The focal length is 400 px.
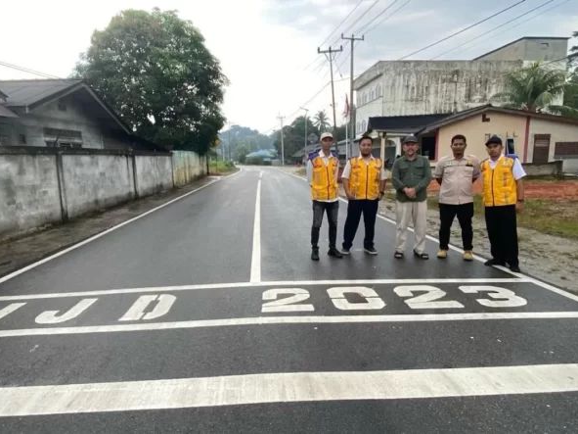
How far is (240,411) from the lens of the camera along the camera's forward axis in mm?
2492

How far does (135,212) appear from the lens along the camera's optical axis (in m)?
12.2

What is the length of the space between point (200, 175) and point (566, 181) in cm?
2338

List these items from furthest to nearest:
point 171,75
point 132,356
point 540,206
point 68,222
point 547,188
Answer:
point 171,75 > point 547,188 > point 540,206 > point 68,222 > point 132,356

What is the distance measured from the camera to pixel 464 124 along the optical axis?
22972 millimetres

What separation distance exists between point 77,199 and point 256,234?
19.2ft

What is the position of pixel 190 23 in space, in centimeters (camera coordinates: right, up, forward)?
(-630, 1235, 2538)

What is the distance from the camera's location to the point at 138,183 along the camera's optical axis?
15.7 meters

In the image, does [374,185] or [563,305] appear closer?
[563,305]

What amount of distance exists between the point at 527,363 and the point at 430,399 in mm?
1004

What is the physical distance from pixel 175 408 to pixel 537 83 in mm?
31271

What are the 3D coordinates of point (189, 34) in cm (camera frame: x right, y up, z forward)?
(-628, 1145, 2506)

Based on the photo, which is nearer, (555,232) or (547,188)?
(555,232)

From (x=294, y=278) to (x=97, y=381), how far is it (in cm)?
275

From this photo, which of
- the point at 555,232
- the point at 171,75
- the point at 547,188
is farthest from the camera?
the point at 171,75

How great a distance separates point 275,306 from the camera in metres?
4.22

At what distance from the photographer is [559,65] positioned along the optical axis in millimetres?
42869

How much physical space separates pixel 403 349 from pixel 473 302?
4.89ft

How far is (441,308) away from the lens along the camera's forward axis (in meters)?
4.15

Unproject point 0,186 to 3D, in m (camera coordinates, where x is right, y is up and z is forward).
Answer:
(-5.65, 0.59, 7.80)

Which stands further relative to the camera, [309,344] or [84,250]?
[84,250]

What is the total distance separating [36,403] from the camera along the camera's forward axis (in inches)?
104

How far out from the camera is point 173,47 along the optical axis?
2449 cm
